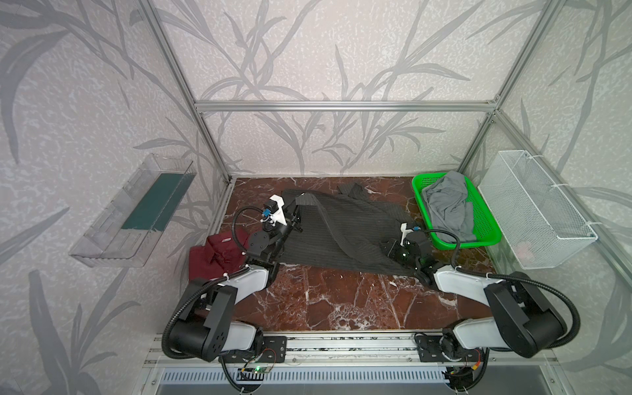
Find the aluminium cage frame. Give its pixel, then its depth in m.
(199, 108), 0.965 m
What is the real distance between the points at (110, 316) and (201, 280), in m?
0.38
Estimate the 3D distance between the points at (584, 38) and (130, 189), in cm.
132.6
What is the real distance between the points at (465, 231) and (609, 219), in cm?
43.1
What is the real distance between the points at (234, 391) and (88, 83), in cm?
88.4
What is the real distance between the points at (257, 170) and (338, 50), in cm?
69.5
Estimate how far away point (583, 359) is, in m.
0.67
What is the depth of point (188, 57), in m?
0.84
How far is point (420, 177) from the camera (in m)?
1.12
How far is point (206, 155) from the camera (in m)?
1.11
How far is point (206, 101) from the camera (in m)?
0.97
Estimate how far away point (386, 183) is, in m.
1.23
